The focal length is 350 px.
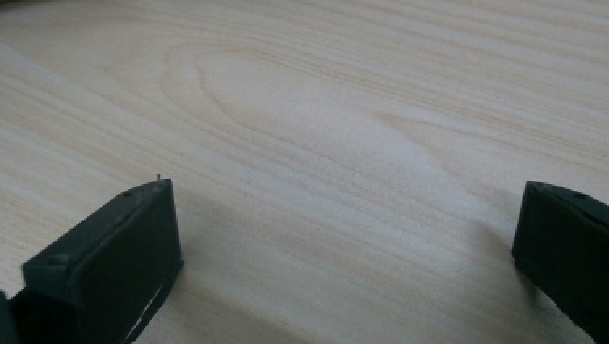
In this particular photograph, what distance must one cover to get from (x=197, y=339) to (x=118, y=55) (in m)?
0.11

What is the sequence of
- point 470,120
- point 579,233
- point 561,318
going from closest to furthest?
point 579,233 → point 561,318 → point 470,120

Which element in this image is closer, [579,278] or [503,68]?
[579,278]

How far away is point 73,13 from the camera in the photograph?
14.5 centimetres

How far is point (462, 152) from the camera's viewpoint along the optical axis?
0.11 metres

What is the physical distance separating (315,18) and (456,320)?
0.12 m

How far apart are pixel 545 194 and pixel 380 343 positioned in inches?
2.02

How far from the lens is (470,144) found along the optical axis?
0.365 ft

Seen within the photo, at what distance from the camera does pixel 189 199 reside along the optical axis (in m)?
0.11

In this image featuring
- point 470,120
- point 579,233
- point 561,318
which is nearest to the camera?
point 579,233

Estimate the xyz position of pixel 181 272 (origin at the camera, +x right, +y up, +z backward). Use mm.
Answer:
(-33, -27, -96)

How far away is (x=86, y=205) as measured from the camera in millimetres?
106

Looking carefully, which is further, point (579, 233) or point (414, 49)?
point (414, 49)

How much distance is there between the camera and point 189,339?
3.48 inches

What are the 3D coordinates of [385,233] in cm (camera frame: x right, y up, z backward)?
(2.3, -1.7, -9.9)

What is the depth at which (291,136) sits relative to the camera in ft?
0.38

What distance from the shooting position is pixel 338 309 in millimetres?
90

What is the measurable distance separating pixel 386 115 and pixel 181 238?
75 millimetres

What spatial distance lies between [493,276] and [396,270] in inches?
1.02

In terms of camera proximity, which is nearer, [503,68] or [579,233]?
[579,233]

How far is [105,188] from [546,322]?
128mm

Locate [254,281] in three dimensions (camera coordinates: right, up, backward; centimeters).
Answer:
(-1.3, -2.9, -9.4)

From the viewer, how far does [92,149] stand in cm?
11.5
